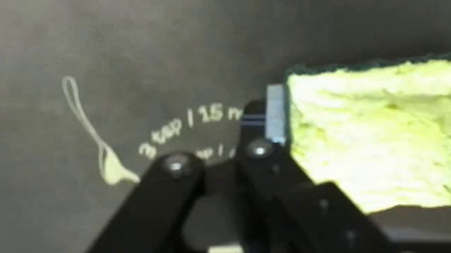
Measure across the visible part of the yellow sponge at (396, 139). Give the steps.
Actual size ≈ 4.5 cm
Edges: (392, 63), (401, 206)
Apparent size = sqrt((401 - 392)^2 + (206 - 63)^2) = 143 px
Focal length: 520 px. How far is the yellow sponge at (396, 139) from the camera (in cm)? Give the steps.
Depth = focal length * actual size / apparent size = 520 * 4.5 / 143 = 16.4 cm
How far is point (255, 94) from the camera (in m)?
0.17
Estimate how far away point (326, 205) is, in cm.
9.7
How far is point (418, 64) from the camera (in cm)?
15.5
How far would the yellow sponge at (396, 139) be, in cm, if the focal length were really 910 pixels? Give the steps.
Depth = focal length * actual size / apparent size = 910 * 4.5 / 143 = 28.6 cm
